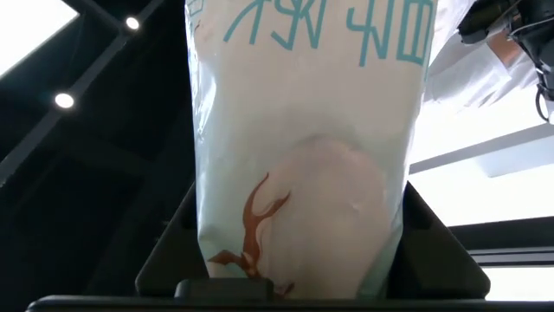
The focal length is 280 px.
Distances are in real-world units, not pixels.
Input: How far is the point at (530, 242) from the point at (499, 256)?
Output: About 25 millimeters
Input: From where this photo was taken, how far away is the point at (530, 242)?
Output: About 203 millimeters
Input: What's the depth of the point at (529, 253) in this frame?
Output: About 209 millimeters
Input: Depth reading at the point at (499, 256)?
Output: About 220 millimeters
